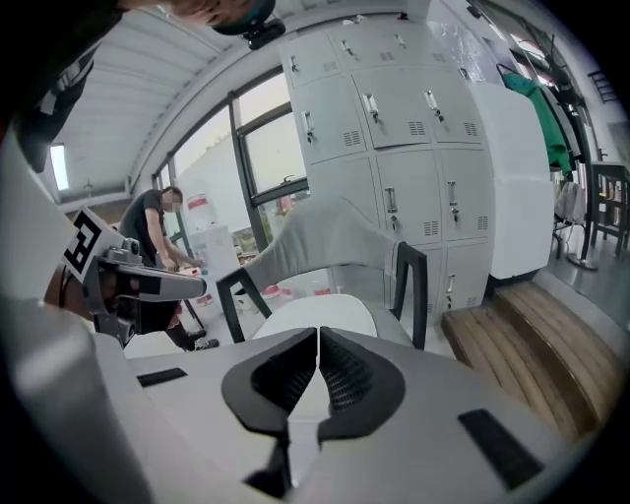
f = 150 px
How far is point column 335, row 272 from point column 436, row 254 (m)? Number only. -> 0.521
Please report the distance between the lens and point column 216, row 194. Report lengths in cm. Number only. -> 175.4
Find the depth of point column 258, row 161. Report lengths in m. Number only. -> 1.473
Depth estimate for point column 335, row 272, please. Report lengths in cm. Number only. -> 78.1
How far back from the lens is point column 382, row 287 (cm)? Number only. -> 72.7
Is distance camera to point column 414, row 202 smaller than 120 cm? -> yes
